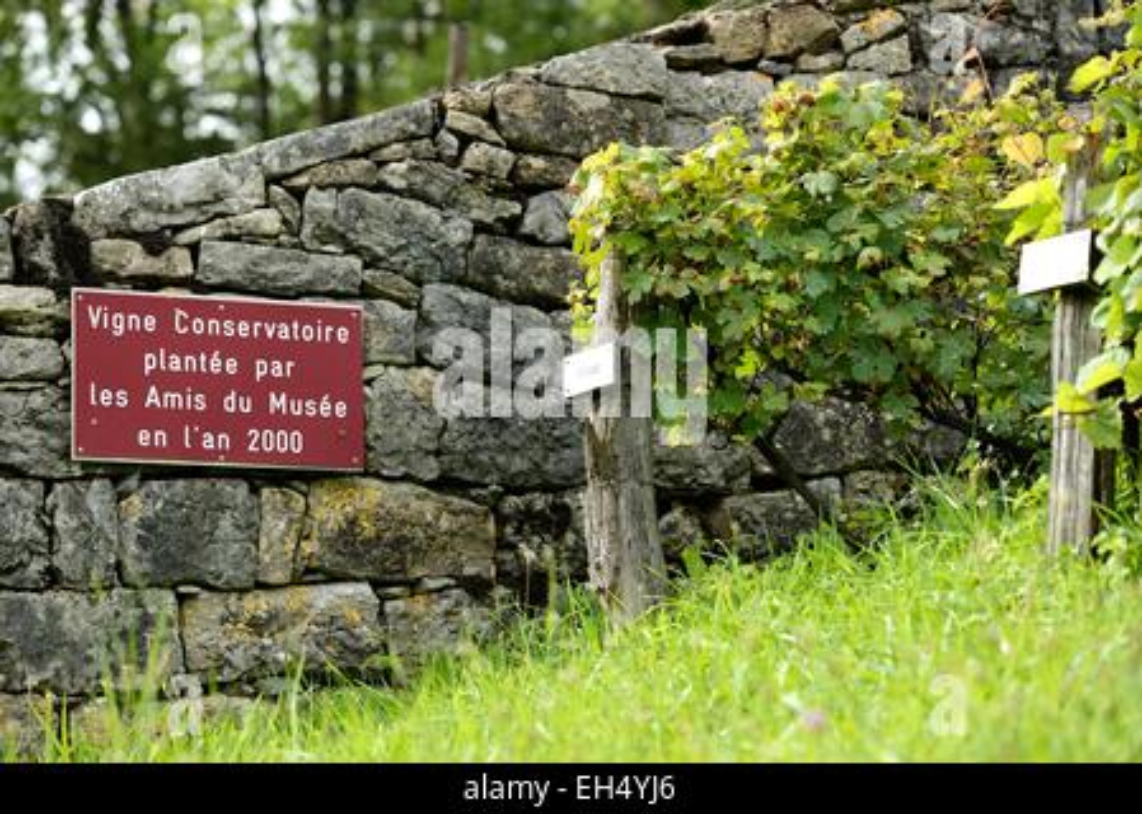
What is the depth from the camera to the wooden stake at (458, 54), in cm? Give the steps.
Opposite edges: (458, 23), (456, 86)
True size across the view ≈ 35.4 cm
Apparent size = √((458 - 456)² + (86 - 23)²) = 63 px
Focal length ≈ 1800 px
Depth = focal length × true size / apparent size = 1800 × 35.4 / 63 = 1011.4 cm
